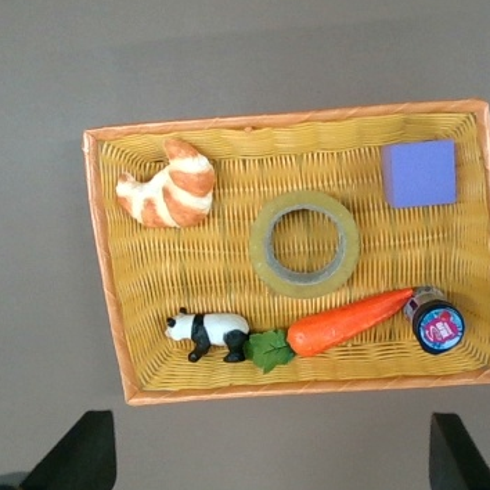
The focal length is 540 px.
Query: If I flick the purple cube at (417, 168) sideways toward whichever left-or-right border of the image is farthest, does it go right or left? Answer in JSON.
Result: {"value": "left"}
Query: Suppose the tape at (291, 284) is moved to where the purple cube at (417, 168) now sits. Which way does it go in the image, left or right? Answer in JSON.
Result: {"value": "right"}
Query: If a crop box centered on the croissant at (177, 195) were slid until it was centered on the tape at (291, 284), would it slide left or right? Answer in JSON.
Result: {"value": "right"}
